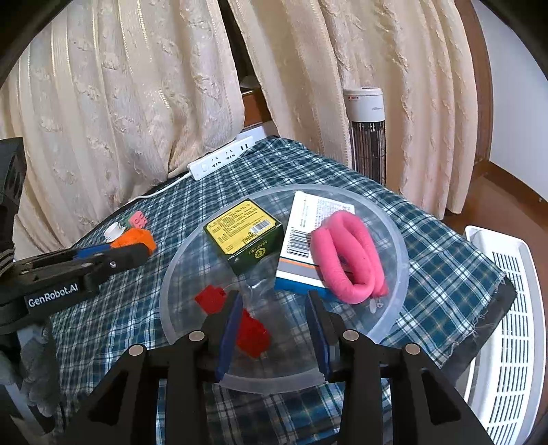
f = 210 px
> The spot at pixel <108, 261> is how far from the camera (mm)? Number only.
106
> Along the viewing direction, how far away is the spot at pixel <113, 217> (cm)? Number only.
52.8
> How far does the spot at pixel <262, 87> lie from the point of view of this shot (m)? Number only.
0.466
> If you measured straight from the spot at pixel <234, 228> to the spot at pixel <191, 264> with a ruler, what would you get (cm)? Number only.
6.9
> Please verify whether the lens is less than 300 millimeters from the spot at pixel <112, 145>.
Nope
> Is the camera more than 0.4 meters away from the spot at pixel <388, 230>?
Nope
